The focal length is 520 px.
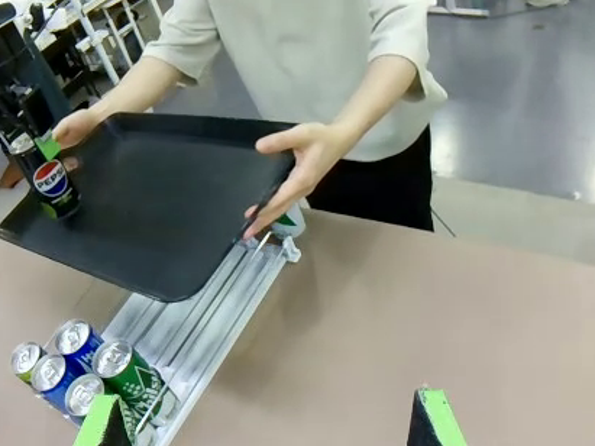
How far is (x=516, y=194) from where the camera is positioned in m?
1.975

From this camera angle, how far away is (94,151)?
79.7 centimetres

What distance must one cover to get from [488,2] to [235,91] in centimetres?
183.5

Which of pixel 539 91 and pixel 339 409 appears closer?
pixel 339 409

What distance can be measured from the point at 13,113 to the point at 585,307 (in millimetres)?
730

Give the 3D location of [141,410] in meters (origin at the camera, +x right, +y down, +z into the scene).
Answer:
(-0.181, 0.218, 0.565)

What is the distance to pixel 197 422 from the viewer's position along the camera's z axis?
0.621 metres

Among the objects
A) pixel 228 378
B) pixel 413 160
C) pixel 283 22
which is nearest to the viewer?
pixel 228 378

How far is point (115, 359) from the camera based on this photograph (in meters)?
0.540

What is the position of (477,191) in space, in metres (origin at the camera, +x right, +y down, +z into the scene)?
(0.724, -0.127, 2.033)

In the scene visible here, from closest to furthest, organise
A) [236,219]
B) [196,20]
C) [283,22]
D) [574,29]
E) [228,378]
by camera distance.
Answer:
[236,219], [228,378], [283,22], [196,20], [574,29]

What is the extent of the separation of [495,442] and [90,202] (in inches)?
23.74

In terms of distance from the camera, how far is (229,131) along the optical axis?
69.3 cm

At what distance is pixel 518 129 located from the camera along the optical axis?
2.243 meters

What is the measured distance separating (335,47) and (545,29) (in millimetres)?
2646

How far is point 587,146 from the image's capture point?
2.054 meters

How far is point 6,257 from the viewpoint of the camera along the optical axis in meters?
0.991

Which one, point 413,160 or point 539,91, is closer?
point 413,160

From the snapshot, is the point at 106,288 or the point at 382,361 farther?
the point at 106,288

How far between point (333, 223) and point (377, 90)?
0.234m

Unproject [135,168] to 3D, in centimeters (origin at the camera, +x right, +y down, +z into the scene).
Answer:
(-23.3, -7.9, 72.8)

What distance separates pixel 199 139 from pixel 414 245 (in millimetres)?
340

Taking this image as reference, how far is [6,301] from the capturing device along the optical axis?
889 millimetres
